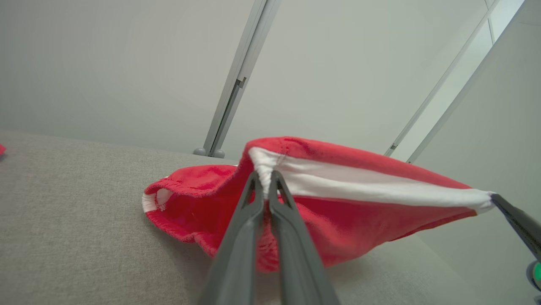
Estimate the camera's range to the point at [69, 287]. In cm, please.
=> about 14.0 centimeters
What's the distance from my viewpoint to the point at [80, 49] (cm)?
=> about 42.4 centimeters
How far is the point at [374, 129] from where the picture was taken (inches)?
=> about 42.1 inches
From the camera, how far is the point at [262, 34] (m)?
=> about 0.595 meters
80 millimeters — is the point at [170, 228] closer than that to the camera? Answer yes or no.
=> no
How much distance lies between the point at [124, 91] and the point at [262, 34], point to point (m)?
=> about 0.394 meters
